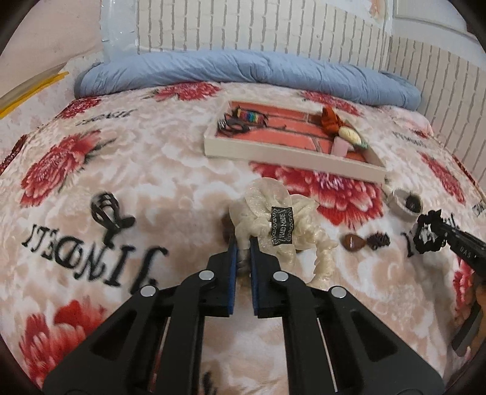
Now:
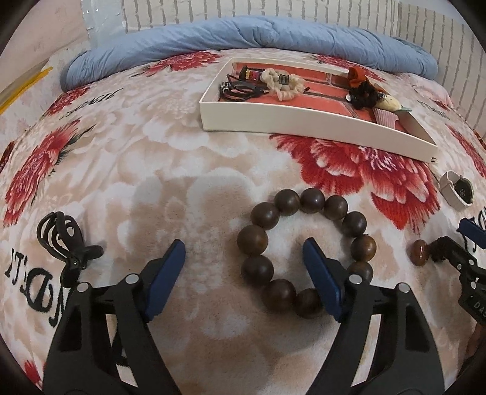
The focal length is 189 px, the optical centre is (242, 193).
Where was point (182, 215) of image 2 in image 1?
[189, 206]
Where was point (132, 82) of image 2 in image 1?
[144, 104]
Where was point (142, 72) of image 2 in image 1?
[152, 95]
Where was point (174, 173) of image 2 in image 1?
[184, 181]
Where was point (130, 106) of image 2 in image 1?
[145, 128]
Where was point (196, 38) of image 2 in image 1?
[200, 69]
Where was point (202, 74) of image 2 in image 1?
[204, 108]
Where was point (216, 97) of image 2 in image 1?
[214, 131]
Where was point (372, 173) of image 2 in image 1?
[320, 190]
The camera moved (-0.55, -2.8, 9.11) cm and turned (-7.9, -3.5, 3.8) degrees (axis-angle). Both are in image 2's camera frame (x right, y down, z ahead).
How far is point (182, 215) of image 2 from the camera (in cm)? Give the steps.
In image 1: (189, 206)
Lens distortion: small
Without the rotation = (189, 206) rotated by (7.9, 3.5, -3.8) degrees = (201, 183)
Disparity in y = 183 − 215 = -32 px
Pixels from centre = 183 − 193 = -10 px
Depth = (focal length × move down − pixels from centre × move ahead) ÷ disparity = (189 × (-2.8) − (-10) × 9.11) ÷ (-32) = (-529.2 − (-91.1)) ÷ (-32) = -438.1 ÷ (-32) = 13.7 cm
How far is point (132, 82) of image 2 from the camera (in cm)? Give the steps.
In image 1: (144, 104)
Lens distortion: too large to triangulate
Depth ≈ 37.4 cm
